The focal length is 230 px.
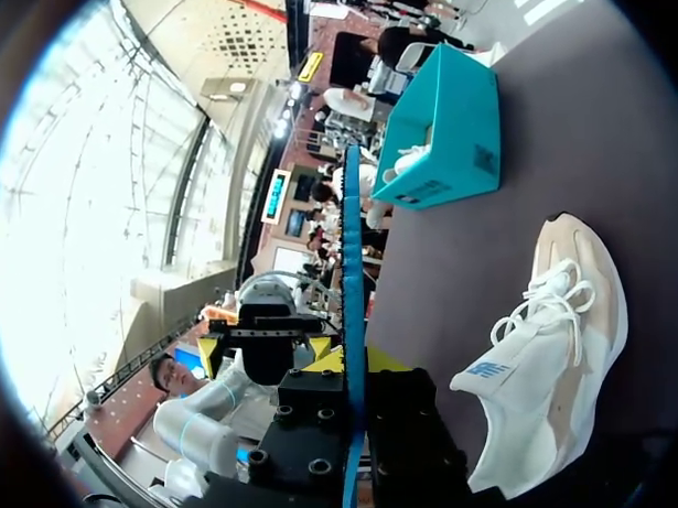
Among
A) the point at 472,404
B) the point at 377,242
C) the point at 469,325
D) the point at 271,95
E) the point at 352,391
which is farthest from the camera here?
the point at 271,95

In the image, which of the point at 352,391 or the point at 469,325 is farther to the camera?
the point at 469,325

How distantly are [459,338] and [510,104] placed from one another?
0.441 metres

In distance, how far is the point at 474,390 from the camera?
94 millimetres

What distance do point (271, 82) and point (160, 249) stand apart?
19.073ft

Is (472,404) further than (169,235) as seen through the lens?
No

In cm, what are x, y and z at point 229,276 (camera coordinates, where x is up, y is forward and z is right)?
(-70.8, 718.1, -368.0)

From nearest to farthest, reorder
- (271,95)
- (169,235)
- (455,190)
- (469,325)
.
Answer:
(469,325)
(455,190)
(169,235)
(271,95)

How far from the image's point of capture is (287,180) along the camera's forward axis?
7215 millimetres

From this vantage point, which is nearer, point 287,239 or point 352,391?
point 352,391

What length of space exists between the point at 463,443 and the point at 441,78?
601 mm

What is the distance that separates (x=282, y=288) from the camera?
361 mm

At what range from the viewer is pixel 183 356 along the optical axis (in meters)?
1.149

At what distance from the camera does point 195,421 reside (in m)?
0.318

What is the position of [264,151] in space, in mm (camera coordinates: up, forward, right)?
(3431, 6983, -2558)

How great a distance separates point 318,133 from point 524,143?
760.9 centimetres

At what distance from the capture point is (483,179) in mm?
309

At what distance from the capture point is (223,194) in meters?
6.517

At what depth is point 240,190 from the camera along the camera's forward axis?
6671 millimetres

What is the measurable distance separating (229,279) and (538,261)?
317.82 inches

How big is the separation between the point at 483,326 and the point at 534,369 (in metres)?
0.241

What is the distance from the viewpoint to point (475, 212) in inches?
14.48

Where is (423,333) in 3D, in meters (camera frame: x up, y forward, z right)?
(-0.176, 0.467, 0.186)
